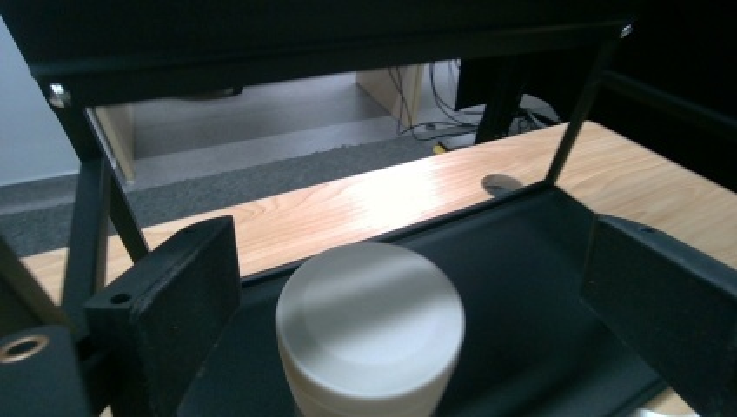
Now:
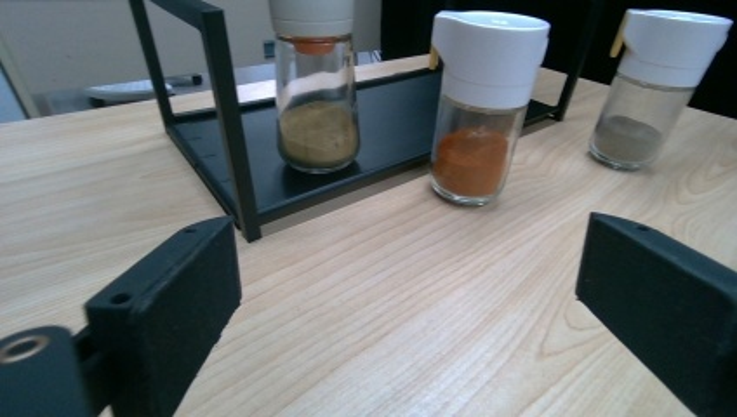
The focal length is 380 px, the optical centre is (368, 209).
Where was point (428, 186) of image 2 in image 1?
out of view
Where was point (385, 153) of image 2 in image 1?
out of view
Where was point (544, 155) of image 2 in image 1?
out of view
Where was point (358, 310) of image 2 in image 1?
out of view
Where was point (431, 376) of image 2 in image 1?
out of view
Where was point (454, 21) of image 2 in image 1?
out of view
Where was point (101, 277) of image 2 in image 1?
out of view
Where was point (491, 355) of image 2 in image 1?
out of view
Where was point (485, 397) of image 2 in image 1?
out of view
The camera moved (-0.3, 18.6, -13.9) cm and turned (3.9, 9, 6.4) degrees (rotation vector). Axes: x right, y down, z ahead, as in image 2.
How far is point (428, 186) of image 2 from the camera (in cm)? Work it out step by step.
Same point in image 1: out of view, so can't triangulate
Depth ≈ 32.0 cm
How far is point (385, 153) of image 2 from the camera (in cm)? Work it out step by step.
Same point in image 1: out of view, so can't triangulate
Depth ≈ 34.1 cm
